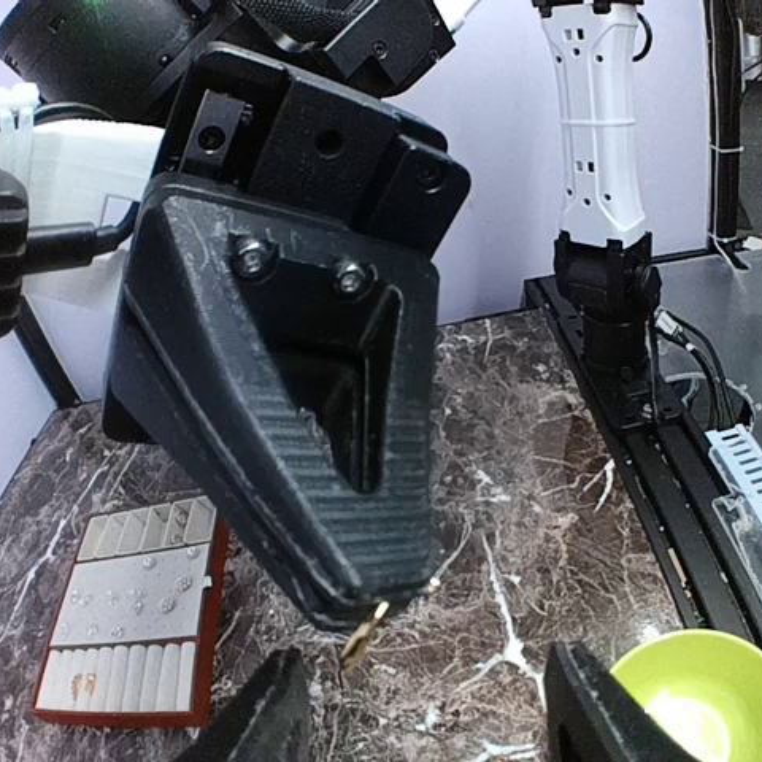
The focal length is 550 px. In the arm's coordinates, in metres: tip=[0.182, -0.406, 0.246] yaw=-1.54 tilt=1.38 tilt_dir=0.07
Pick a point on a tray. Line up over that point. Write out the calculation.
Tray: at (135, 610)
Spot straight below the gripper: (428, 672)
Error right in the picture ≈ -0.268 m
Error up in the picture ≈ 0.150 m
Picture right, in the arm's axes = (cos(yaw), sin(yaw)) = (cos(-1.54), sin(-1.54)) = (0.031, -1.000)
Picture up, in the arm's axes = (-sin(yaw), cos(yaw)) = (1.000, 0.031)
Move = error right × picture right + error up × picture up = -0.268 × (0.031, -1.000) + 0.150 × (1.000, 0.031) = (0.142, 0.273) m
New position = tip + move = (0.182, -0.406) + (0.142, 0.273) = (0.324, -0.133) m
Distance to move = √(0.142² + 0.273²) = 0.308 m
Lined up already (within 0.02 m)? 0.308 ≥ 0.02, so no
